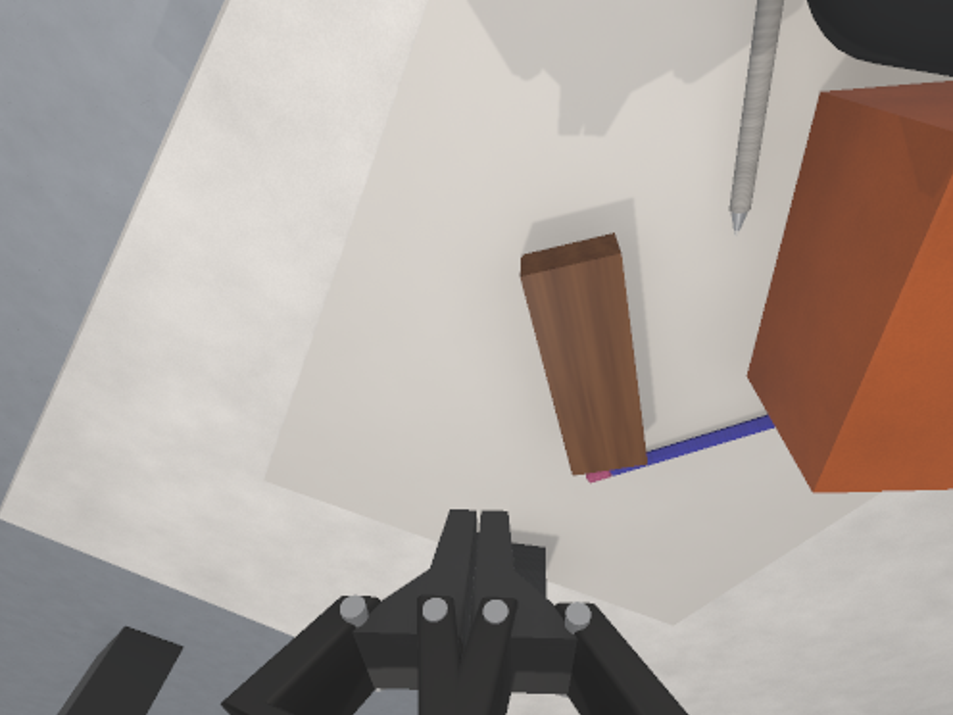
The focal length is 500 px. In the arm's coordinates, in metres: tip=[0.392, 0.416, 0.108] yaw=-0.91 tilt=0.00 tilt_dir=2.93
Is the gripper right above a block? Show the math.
Block: at (586, 350)
Going straight down, the gripper lands at: (505, 309)
Offset right in the picture: about 0.034 m
Offset up in the picture: about -0.007 m
Picture right, in the arm's axes = (cos(yaw), sin(yaw)) = (cos(-0.91), sin(-0.91)) = (0.614, -0.790)
Picture up, in the arm's axes = (-sin(yaw), cos(yaw)) = (0.790, 0.614)
Move = offset right * picture right + offset up * picture up = 0.034 * (0.614, -0.790) + (-0.007) * (0.790, 0.614) = (0.015, -0.031) m
Goal = tip + move = (0.392, 0.416) + (0.015, -0.031) = (0.407, 0.385) m
Distance to move = sqrt(0.015^2 + (-0.031)^2) = 0.034 m
Lined up (within 0.02 m)? 0.034 >= 0.02, so no
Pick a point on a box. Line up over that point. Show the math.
Box: at (944, 281)
Going straight down, the gripper lands at: (505, 309)
Offset right in the picture: about 0.113 m
Offset up in the picture: about 0.048 m
Picture right, in the arm's axes = (cos(yaw), sin(yaw)) = (cos(-0.91), sin(-0.91)) = (0.614, -0.790)
Picture up, in the arm's axes = (-sin(yaw), cos(yaw)) = (0.790, 0.614)
Move = offset right * picture right + offset up * picture up = 0.113 * (0.614, -0.790) + 0.048 * (0.790, 0.614) = (0.107, -0.060) m
Goal = tip + move = (0.392, 0.416) + (0.107, -0.060) = (0.499, 0.356) m
Distance to move = sqrt(0.107^2 + (-0.060)^2) = 0.123 m
Lined up already (within 0.02 m)? 0.123 >= 0.02, so no
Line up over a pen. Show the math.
Pen: at (757, 85)
Going straight down, the gripper lands at: (505, 309)
Offset right in the picture: about 0.080 m
Offset up in the picture: about 0.081 m
Picture right, in the arm's axes = (cos(yaw), sin(yaw)) = (cos(-0.91), sin(-0.91)) = (0.614, -0.790)
Picture up, in the arm's axes = (-sin(yaw), cos(yaw)) = (0.790, 0.614)
Move = offset right * picture right + offset up * picture up = 0.080 * (0.614, -0.790) + 0.081 * (0.790, 0.614) = (0.113, -0.013) m
Goal = tip + move = (0.392, 0.416) + (0.113, -0.013) = (0.505, 0.403) m
Distance to move = sqrt(0.113^2 + (-0.013)^2) = 0.114 m
Lined up already (within 0.02 m)? 0.114 >= 0.02, so no
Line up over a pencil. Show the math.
Pencil: at (694, 444)
Going straight down, the gripper lands at: (505, 309)
Offset right in the picture: about 0.095 m
Offset up in the picture: about -0.070 m
Picture right, in the arm's axes = (cos(yaw), sin(yaw)) = (cos(-0.91), sin(-0.91)) = (0.614, -0.790)
Picture up, in the arm's axes = (-sin(yaw), cos(yaw)) = (0.790, 0.614)
Move = offset right * picture right + offset up * picture up = 0.095 * (0.614, -0.790) + (-0.070) * (0.790, 0.614) = (0.003, -0.118) m
Goal = tip + move = (0.392, 0.416) + (0.003, -0.118) = (0.395, 0.298) m
Distance to move = sqrt(0.003^2 + (-0.118)^2) = 0.118 m
Lined up already (within 0.02 m)? 0.118 >= 0.02, so no
